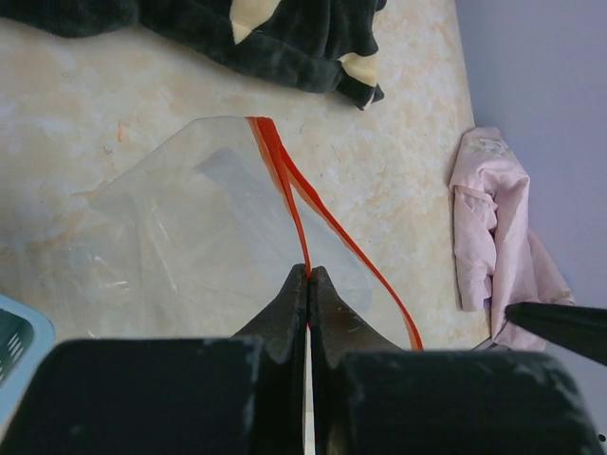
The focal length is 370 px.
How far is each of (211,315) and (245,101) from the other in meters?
0.215

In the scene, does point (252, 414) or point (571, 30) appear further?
point (571, 30)

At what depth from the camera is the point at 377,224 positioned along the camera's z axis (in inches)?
19.27

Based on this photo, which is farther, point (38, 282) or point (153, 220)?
point (153, 220)

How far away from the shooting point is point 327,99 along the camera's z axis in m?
0.453

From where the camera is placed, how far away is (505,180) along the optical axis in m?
0.589

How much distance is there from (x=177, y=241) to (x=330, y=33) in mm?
232

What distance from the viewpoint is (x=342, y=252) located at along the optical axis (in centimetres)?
44.7

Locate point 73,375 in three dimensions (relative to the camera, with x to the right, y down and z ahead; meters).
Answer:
(-0.021, 0.013, 0.032)

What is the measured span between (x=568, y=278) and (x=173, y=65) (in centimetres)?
71.5

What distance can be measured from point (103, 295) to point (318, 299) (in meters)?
0.242

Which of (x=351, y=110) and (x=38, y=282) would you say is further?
(x=351, y=110)

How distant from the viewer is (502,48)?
0.682 metres

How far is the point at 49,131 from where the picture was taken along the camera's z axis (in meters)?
0.272

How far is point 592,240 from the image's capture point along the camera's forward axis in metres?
0.623

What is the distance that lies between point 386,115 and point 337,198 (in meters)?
0.163

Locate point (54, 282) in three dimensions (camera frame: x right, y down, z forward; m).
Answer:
(-0.184, 0.040, 0.266)

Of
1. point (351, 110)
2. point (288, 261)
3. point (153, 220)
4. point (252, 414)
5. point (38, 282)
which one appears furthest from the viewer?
point (351, 110)

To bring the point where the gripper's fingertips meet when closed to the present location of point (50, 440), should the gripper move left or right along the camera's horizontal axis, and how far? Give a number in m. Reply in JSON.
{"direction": "left", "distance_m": 0.021}

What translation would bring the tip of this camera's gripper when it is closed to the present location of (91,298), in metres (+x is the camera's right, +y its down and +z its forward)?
(-0.166, 0.034, 0.131)

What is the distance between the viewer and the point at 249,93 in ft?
1.260

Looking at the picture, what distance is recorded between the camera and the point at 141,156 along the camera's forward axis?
31.2 cm

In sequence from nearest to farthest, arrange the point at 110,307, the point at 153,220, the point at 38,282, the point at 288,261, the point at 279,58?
the point at 38,282 < the point at 110,307 < the point at 153,220 < the point at 279,58 < the point at 288,261

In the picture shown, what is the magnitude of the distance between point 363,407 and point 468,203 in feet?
2.008

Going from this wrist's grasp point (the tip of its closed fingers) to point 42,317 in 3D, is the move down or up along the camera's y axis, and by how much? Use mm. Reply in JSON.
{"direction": "down", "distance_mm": 28}

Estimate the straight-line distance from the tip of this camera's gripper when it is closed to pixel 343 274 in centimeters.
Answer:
30.1

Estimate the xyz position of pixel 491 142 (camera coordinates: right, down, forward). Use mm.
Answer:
(315, -147, 632)
